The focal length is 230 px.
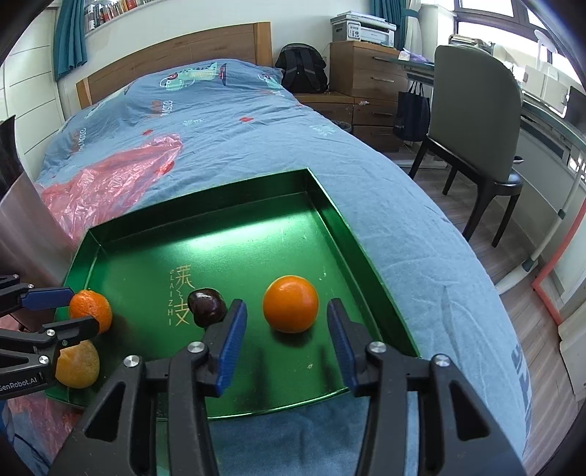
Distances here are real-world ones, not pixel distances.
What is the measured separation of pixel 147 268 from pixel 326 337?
7.30 inches

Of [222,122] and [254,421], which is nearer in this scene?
[254,421]

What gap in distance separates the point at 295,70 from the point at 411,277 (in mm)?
1558

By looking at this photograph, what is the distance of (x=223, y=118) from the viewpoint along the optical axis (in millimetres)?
587

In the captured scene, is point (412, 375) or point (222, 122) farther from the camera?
point (222, 122)

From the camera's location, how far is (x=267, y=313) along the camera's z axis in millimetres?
140

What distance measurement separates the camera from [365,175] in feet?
0.956

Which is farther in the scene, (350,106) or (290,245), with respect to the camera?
(350,106)

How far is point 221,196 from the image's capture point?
0.243m

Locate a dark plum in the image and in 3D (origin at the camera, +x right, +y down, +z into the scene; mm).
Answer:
(206,307), at (-55, 42, 146)

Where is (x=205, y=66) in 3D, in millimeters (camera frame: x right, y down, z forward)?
(-454, -1009, 909)

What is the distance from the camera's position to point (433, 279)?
164mm

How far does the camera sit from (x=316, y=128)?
47.5 cm

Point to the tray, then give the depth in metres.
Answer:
(256, 253), 0.207 metres

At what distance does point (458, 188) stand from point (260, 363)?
66.27 inches

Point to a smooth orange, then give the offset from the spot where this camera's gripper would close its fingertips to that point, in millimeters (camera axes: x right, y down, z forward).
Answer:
[290, 308], offset (2, 1, 3)

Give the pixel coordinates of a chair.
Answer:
(476,128)

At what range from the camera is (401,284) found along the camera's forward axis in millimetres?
166

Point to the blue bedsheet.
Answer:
(227, 128)

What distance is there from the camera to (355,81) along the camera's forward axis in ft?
3.721

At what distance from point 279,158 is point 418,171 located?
56.56 inches

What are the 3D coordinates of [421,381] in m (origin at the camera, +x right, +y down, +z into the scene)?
(0.050, 0.050, 0.061)
